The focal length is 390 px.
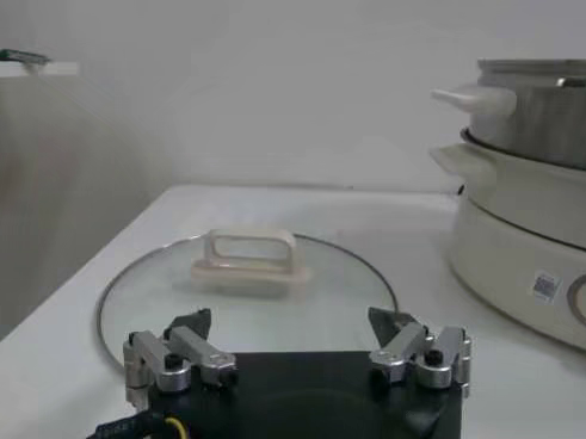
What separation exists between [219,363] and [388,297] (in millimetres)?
275

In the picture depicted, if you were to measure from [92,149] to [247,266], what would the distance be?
50.9 cm

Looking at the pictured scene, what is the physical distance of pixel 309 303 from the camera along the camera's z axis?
0.378 meters

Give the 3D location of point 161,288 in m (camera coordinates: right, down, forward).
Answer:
(-0.134, 0.070, 0.392)

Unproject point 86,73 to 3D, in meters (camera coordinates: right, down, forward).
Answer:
(-0.361, -0.255, 0.662)

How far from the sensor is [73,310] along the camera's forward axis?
35.0cm

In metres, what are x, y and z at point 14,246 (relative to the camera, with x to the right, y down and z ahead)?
(-0.596, 0.057, 0.799)

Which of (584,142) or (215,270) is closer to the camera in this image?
(584,142)

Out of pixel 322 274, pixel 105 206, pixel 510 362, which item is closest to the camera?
pixel 510 362

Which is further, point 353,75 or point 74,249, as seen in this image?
point 74,249

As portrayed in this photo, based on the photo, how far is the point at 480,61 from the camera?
0.385 metres

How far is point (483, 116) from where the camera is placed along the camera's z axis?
1.202 ft

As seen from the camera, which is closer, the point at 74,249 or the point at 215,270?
the point at 215,270

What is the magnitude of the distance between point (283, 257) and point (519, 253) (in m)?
0.205

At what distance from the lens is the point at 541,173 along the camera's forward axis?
313 millimetres

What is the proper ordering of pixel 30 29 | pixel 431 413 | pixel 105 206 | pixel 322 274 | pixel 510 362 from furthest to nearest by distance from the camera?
pixel 105 206, pixel 30 29, pixel 322 274, pixel 510 362, pixel 431 413

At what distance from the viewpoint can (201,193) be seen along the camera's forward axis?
0.681m

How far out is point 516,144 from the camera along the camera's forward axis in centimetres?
33.2

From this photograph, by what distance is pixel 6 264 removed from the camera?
818mm

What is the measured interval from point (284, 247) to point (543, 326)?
0.229 metres

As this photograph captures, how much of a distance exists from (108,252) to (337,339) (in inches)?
11.82

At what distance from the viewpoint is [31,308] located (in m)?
0.861

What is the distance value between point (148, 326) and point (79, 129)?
0.524m
